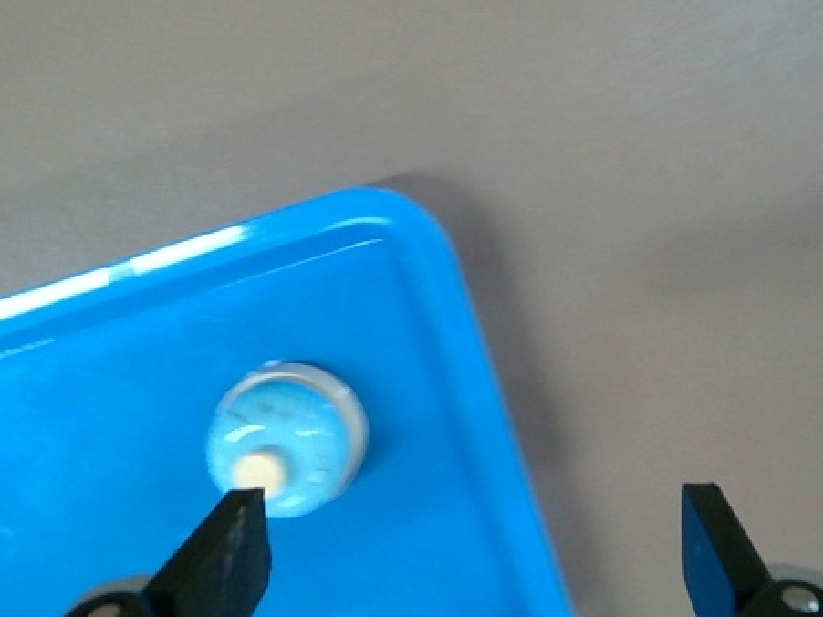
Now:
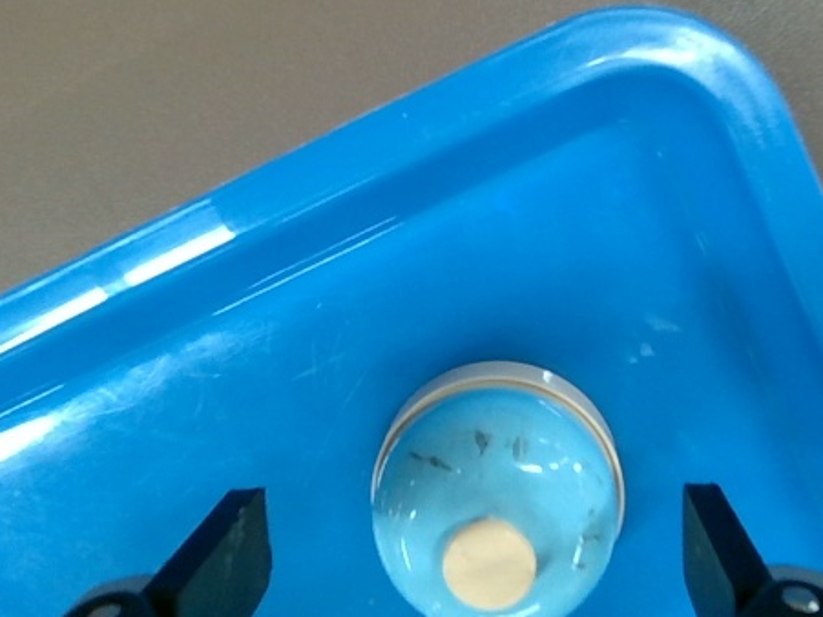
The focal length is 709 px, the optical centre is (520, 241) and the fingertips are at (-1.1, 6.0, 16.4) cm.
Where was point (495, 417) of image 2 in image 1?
[278, 397]
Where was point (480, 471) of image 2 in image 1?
[263, 426]
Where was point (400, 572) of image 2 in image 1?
[214, 467]
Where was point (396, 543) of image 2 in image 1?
[214, 452]
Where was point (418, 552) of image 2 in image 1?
[223, 461]
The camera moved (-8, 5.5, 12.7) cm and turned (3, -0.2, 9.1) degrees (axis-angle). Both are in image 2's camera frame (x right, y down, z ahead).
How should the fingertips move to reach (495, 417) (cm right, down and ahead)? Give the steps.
Same point in image 1: (278, 397)
Lens distortion: small
Corrected for the turn = (278, 397) rotated by (-3, 0.2, -9.1) degrees = (308, 473)
Disparity in x = 308 - 495 = -187 px
Pixels from centre = 308 - 520 = -212 px
Depth = (focal length · move right - pixels from centre · move ahead) / disparity = (709 · (-8) - (-212) · 12.7) / (-187) = (-5672 - (-2692.4)) / (-187) = -2979.6 / (-187) = 15.9 cm
Right of the camera = (x - centre x) · depth / focal length = (495 - 520) · 15.9 / 709 = -0.6 cm
Down from the camera = (y - centre y) · depth / focal length = (417 - 241) · 15.9 / 709 = 3.9 cm
Offset = (right, down, depth) - fingertips = (-0.6, 3.9, 15.9) - (-1.1, 6.0, 16.4) = (0.5, -2.1, -0.5) cm
Would closing now pinch that exact spot? no
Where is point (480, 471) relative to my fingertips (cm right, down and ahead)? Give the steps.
Same point in image 1: (263, 426)
Lens distortion: small
Corrected for the turn = (263, 426) rotated by (-3, 0.2, -9.1) degrees = (297, 505)
Disparity in x = 297 - 480 = -183 px
Pixels from centre = 297 - 520 = -223 px
Depth = (focal length · move right - pixels from centre · move ahead) / disparity = (709 · (-8) - (-223) · 12.7) / (-183) = (-5672 - (-2832.1)) / (-183) = -2839.9 / (-183) = 15.5 cm
Right of the camera = (x - centre x) · depth / focal length = (480 - 520) · 15.5 / 709 = -0.9 cm
Down from the camera = (y - centre y) · depth / focal length = (471 - 241) · 15.5 / 709 = 5.0 cm
Offset = (right, down, depth) - fingertips = (-0.9, 5.0, 15.5) - (-1.1, 6.0, 16.4) = (0.2, -1.0, -0.9) cm
Would closing now pinch that exact spot? maybe
